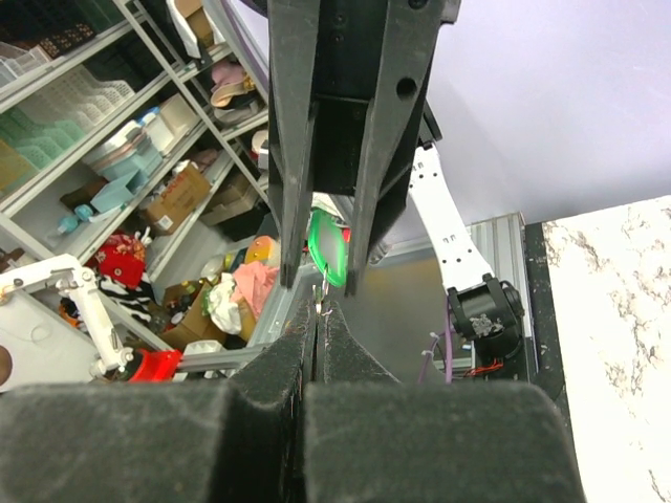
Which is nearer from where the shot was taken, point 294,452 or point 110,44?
point 294,452

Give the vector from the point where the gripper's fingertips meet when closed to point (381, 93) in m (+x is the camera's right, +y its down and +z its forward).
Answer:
(0.023, -0.082, 0.010)

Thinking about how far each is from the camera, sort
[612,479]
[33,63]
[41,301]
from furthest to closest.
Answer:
[41,301] → [33,63] → [612,479]

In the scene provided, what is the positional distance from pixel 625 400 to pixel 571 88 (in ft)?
1.432

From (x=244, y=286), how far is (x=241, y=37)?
5.177 ft

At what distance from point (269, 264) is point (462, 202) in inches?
61.22

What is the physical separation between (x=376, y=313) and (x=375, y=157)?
65.6 cm

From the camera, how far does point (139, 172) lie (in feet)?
6.791

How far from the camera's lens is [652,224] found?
62.6cm

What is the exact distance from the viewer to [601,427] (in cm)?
47.7

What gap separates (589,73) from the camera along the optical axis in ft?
1.912

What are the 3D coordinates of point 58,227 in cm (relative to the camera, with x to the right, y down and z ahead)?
(-142.3, -13.2, 206.8)

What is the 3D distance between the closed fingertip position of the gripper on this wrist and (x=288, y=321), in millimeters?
778

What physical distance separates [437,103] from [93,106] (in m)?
2.107

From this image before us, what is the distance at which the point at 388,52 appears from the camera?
157 mm

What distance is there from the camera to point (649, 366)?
49.5 centimetres

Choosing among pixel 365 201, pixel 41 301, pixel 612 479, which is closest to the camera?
pixel 365 201

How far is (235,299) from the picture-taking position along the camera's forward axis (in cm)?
203.5

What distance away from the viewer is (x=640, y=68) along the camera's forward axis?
1.852 ft

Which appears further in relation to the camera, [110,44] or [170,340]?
[110,44]

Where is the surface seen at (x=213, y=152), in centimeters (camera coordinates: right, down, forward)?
(-82.5, -66.9, 271.0)

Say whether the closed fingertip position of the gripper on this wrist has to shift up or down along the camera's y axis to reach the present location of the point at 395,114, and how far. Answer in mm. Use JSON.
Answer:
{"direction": "up", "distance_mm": 74}

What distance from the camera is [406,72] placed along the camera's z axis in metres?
0.159

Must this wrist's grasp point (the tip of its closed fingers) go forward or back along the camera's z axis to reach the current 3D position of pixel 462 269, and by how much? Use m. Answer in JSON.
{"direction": "forward", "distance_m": 0.375}

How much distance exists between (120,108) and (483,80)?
2.140 metres

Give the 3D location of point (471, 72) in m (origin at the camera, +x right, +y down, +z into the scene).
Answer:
(0.202, -0.275, 0.622)

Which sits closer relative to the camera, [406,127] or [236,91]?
[406,127]
